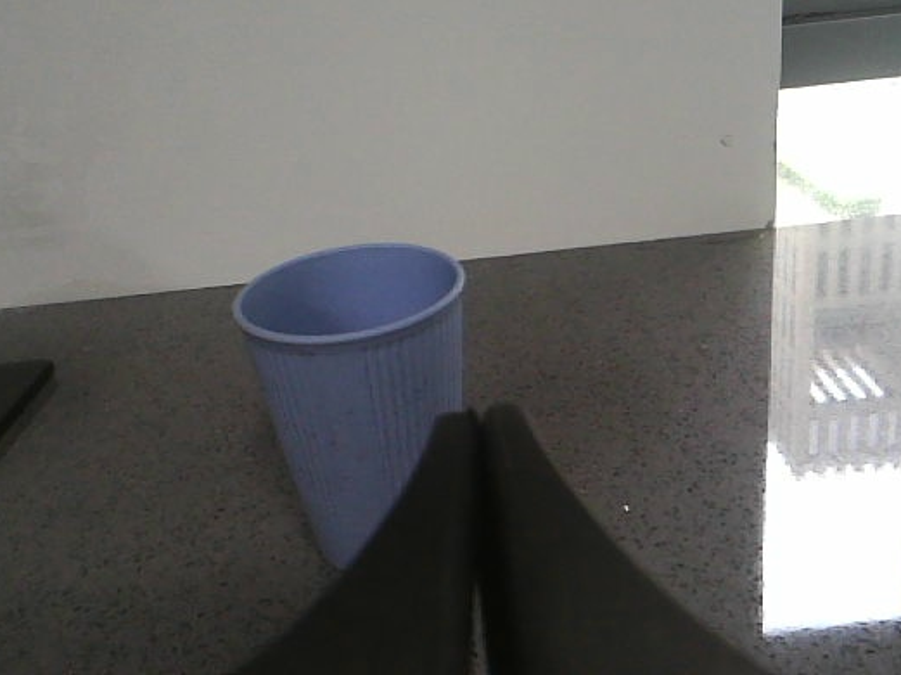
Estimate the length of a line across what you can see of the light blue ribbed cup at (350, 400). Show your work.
Real size ≈ 6.7 cm
Edges: (276, 428), (460, 361)
Size in pixels = √((460 - 276)² + (428 - 361)²) = 196 px
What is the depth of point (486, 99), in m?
0.56
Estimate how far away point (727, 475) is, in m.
0.35
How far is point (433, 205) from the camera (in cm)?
57.9
